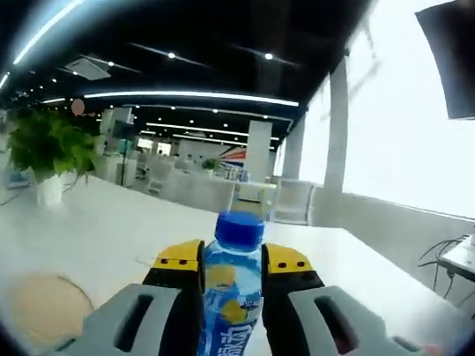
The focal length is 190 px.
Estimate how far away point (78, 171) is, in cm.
46.0
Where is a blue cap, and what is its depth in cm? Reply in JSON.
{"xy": [240, 228], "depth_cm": 13.4}
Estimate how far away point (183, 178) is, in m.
1.095
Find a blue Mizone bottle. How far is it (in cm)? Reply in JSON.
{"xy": [232, 256], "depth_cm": 12.9}
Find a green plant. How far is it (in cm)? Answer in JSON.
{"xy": [211, 164], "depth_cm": 391.6}
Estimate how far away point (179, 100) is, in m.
4.529
